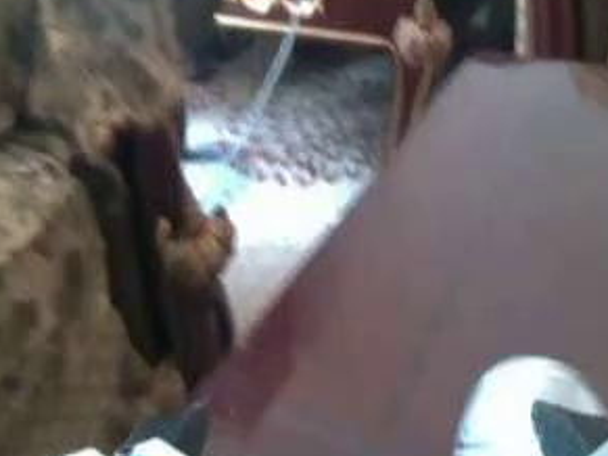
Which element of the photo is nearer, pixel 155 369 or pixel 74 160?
pixel 74 160

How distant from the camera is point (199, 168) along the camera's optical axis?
1.732 m

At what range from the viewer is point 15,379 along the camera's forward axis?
67.0 cm

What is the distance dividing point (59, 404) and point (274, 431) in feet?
1.624

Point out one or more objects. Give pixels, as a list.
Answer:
- grey can [515, 421]

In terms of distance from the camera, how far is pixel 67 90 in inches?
29.78

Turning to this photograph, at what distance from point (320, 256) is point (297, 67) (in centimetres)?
171.7

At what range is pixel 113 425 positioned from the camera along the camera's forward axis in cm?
87.4

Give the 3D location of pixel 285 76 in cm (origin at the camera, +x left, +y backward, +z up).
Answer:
(5.5, -207.2, 35.0)

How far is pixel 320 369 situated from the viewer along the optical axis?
369mm

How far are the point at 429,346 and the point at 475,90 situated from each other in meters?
0.297

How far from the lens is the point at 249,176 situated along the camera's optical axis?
1673mm

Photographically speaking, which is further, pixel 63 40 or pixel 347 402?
pixel 63 40

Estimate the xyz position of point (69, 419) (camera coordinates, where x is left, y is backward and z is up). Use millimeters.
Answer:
(267, -793, -163)

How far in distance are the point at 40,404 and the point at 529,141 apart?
525 mm

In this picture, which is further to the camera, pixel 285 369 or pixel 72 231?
pixel 72 231

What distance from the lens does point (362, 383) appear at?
1.169ft

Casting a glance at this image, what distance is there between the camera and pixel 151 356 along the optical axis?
91.1 cm
